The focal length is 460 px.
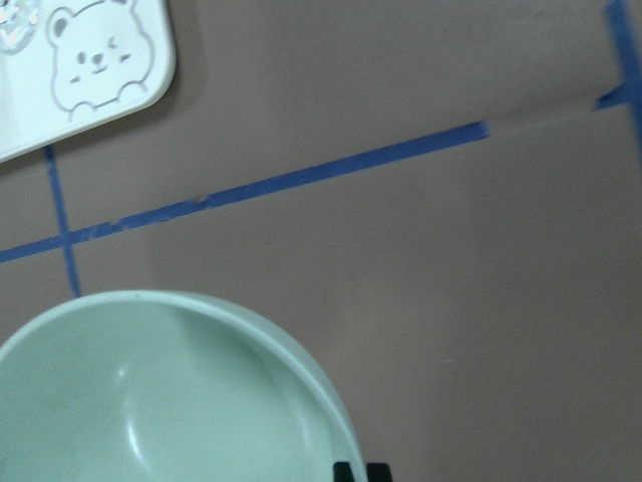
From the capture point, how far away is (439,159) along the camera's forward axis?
262 millimetres

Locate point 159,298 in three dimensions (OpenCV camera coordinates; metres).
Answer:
(-0.062, 0.023, 0.178)

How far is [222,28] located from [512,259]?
0.235m

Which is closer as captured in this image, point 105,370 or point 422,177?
point 105,370

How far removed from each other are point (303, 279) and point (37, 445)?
0.160 meters

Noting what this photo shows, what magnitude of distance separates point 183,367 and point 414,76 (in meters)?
0.197

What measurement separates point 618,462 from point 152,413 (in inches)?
8.99

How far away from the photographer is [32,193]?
38.1cm

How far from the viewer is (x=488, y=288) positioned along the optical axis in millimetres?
254

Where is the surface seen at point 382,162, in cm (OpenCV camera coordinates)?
(3.6, -4.6, 27.4)

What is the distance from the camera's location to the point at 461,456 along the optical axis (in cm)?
26.2

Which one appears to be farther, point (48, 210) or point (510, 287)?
point (48, 210)

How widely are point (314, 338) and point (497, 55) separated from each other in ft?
0.637

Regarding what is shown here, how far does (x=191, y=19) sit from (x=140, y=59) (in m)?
0.048

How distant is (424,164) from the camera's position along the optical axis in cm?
26.5

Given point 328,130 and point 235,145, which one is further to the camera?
point 235,145

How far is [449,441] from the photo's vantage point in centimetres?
26.4

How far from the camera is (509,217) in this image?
0.249m

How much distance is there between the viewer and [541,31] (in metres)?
0.241

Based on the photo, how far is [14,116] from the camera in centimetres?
38.3

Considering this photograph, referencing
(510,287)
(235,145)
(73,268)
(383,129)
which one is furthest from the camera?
(73,268)

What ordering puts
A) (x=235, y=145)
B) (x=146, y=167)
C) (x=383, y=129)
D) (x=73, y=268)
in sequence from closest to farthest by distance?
(x=383, y=129), (x=235, y=145), (x=146, y=167), (x=73, y=268)

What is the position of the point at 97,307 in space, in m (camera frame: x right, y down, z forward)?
(-0.088, 0.027, 0.182)
